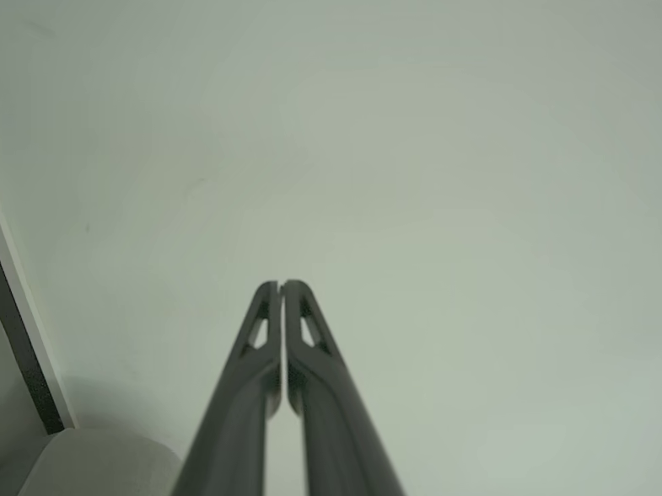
Compared with the surface at (434, 424), is the surface at (95, 319) closer to the camera? Return a boolean. True
Along the viewing direction, how far away is the surface at (660, 261)? 710 millimetres or so.
Need the closer of the surface at (484, 360) and the surface at (378, 92) to the camera. The surface at (378, 92) is closer.
In this photo, does the surface at (304, 258) lie less than 1100 millimetres from the point the shot was taken from? Return a boolean. True
What's the z-distance of the surface at (498, 45) from the camera? About 545 millimetres from the camera.
How far does the surface at (304, 258) sit from the surface at (498, 45)? About 382 millimetres.
